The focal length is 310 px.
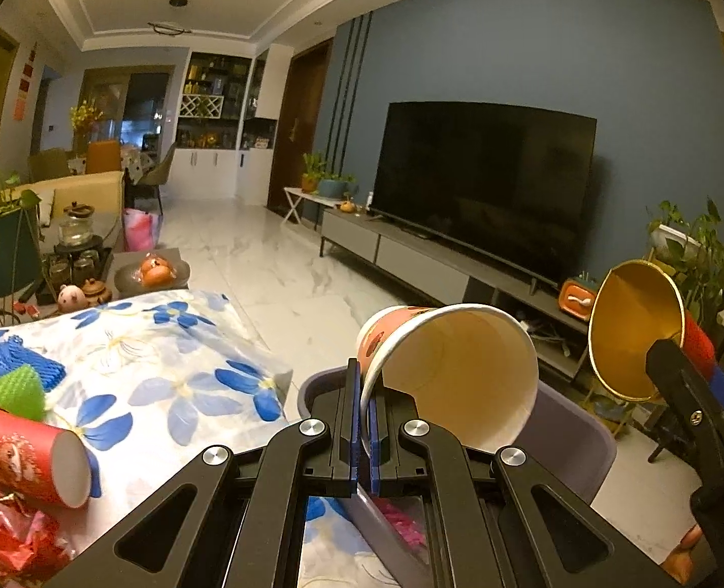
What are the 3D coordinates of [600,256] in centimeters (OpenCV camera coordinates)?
(114.0, -18.0, 115.1)

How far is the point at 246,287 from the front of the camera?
1.723 meters

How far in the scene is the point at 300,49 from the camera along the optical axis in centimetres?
319.9

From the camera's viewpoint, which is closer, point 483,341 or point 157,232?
point 483,341

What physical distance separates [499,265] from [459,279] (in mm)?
326

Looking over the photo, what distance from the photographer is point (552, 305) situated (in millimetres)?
1140

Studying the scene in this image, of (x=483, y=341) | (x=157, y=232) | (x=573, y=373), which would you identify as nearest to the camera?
(x=483, y=341)

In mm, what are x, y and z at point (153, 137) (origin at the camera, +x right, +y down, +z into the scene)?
(-3081, -2298, 3357)

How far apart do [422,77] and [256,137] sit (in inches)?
117.75

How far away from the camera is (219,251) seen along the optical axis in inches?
86.80

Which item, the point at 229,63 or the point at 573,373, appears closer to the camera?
the point at 573,373

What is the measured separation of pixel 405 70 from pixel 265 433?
8.382 ft

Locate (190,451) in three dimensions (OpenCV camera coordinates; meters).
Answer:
(-0.121, 0.111, 0.173)

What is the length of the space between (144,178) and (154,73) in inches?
86.30

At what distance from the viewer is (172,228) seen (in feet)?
8.514

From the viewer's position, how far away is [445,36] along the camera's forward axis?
1.575 meters

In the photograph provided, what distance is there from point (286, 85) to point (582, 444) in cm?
474.9

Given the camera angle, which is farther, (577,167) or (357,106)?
(357,106)

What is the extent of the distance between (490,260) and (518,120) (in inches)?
30.86

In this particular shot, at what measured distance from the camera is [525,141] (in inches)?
48.43

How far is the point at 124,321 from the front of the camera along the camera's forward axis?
28.3 centimetres

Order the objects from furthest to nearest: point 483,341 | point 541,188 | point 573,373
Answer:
point 541,188 → point 573,373 → point 483,341

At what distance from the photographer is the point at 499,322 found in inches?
4.34
